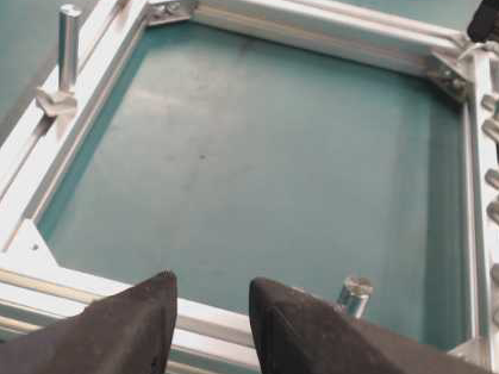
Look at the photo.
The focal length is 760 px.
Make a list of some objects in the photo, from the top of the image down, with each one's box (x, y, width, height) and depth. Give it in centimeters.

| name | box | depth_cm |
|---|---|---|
| silver metal peg | [58, 4, 24, 89] | 42.1 |
| silver metal peg | [337, 276, 37, 42] | 30.1 |

